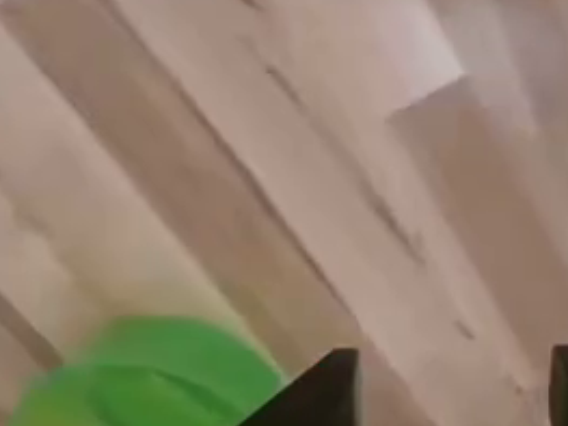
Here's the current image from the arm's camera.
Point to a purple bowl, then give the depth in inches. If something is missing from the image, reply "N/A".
N/A
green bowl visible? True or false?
True.
